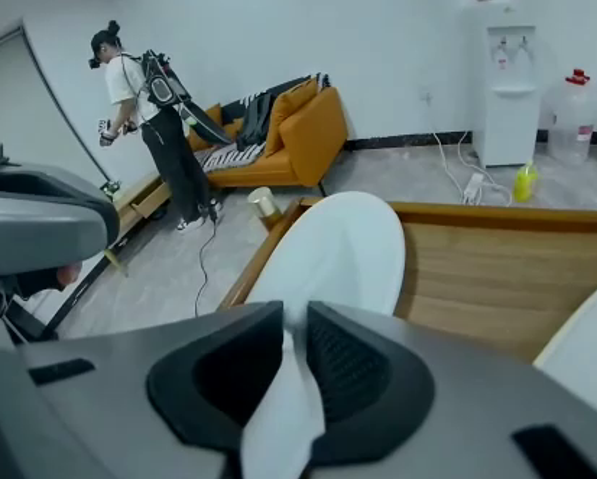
Operator: what is distance of the spot at 272,148 to the camera
Robot: 45.0 inches
Operator: Please report the distance between the lens and the spot at 497,201.
Robot: 32.1 inches
Operator: depth of the spot at 497,216
Robot: 5.2 inches
Operator: Depth order question: does the spot at 100,167 come after the spot at 396,172 going away from the camera? Reply YES or NO.
Robot: YES
Operator: i need the depth for the spot at 195,10
Robot: 40.7 inches
Operator: How far away from the viewer does the spot at 393,184 sit?
Robot: 46.6 inches
Operator: How far is the spot at 497,216 located from the spot at 396,172?
Robot: 49.3 inches
